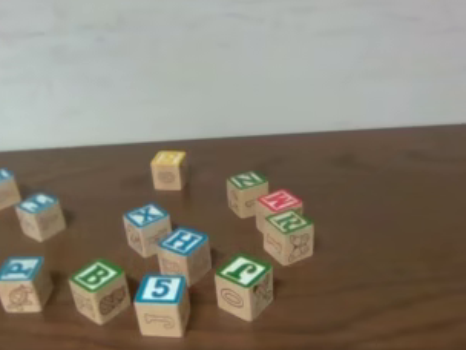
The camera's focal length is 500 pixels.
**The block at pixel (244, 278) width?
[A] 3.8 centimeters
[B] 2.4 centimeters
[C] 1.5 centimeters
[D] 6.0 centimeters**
A

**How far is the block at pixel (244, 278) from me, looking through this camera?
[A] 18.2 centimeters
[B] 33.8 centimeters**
B

